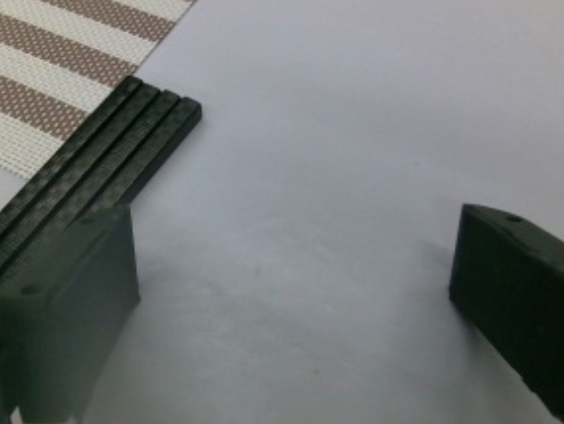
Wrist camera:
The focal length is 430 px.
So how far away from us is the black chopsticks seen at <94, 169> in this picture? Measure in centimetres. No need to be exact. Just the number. 11
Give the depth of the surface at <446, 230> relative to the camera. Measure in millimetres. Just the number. 112
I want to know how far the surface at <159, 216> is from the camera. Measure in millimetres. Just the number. 109
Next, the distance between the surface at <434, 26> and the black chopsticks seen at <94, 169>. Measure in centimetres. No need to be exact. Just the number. 12
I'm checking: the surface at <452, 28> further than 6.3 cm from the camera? Yes.
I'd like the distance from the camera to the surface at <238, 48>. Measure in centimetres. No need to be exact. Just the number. 14
